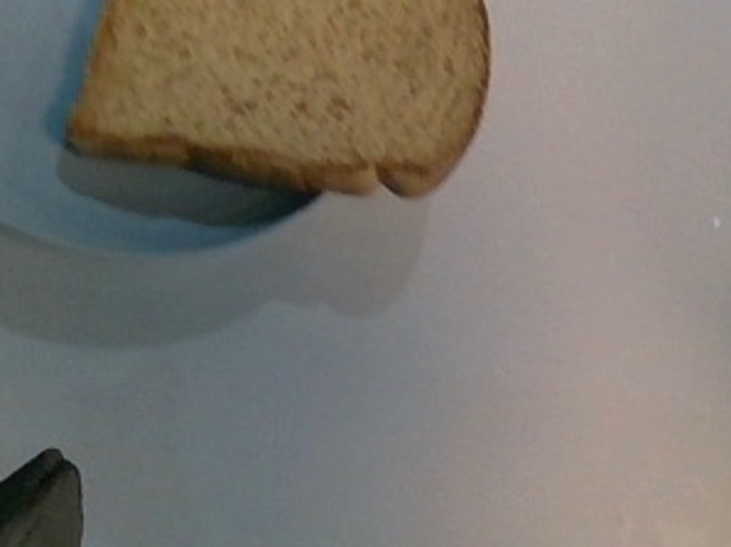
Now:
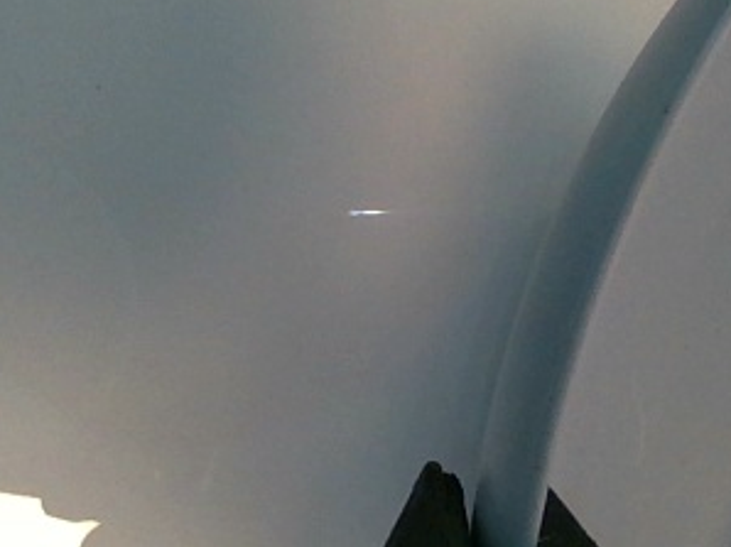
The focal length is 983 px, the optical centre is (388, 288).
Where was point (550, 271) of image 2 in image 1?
moved
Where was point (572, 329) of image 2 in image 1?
moved
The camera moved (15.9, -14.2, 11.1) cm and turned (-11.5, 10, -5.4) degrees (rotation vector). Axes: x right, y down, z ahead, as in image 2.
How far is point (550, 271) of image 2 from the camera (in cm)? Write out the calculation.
Match in image 1: it moved, so can't triangulate
Estimated depth ≈ 9.0 cm
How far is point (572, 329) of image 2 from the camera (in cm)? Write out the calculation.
Match in image 1: it moved, so can't triangulate
Estimated depth ≈ 8.7 cm
